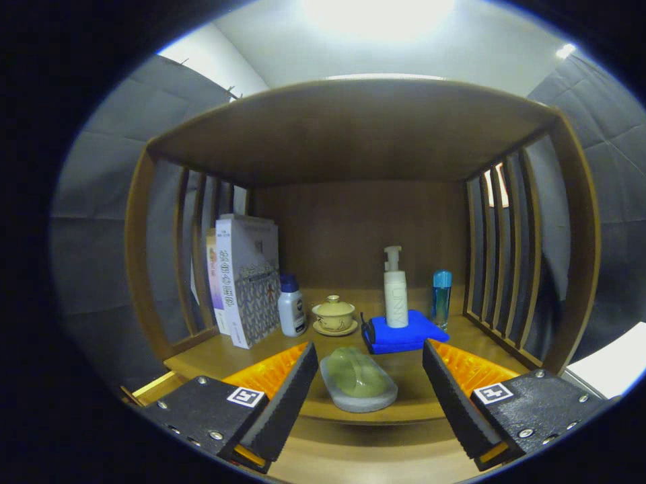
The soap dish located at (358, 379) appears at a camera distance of 18.3 centimeters.
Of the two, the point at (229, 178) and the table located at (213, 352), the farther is the point at (229, 178).
